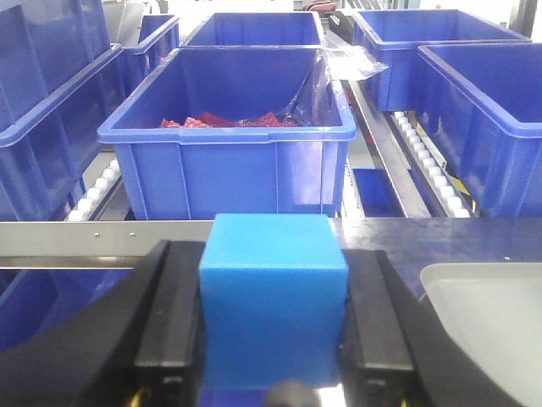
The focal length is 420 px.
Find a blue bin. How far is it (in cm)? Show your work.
Location: (181, 173)
Edges: (99, 134), (354, 130)
Span in the image = sqrt((354 - 99)**2 + (134 - 130)**2) = 255 px
True span ~ 33.1 cm
Distance = focal length * true span / span in the image = 420 * 33.1 / 255 = 54.5 cm
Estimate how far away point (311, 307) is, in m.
0.098
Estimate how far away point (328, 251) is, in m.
0.099
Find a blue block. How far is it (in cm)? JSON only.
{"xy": [273, 270], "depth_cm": 9.3}
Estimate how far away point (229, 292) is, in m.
0.096
